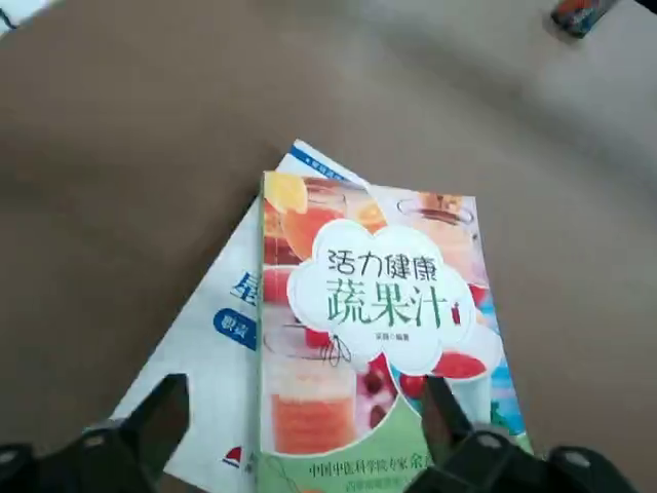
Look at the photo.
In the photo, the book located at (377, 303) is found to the right of the gripper.
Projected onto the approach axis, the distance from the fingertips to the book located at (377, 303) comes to 0.122 m.
